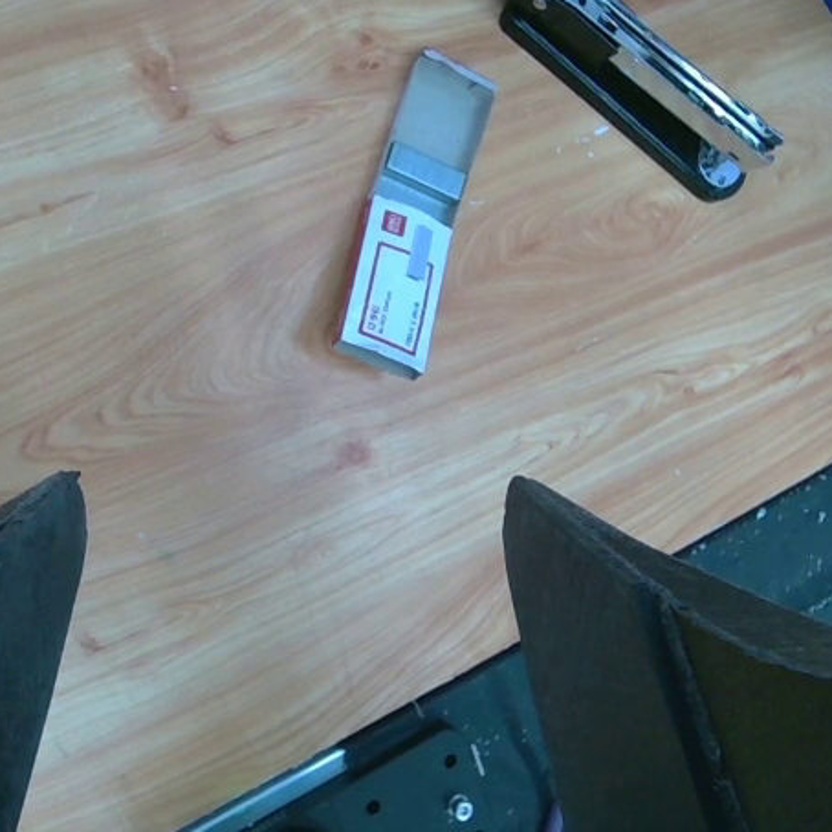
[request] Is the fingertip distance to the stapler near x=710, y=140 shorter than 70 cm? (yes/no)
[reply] yes
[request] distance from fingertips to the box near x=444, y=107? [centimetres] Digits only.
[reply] 25.3
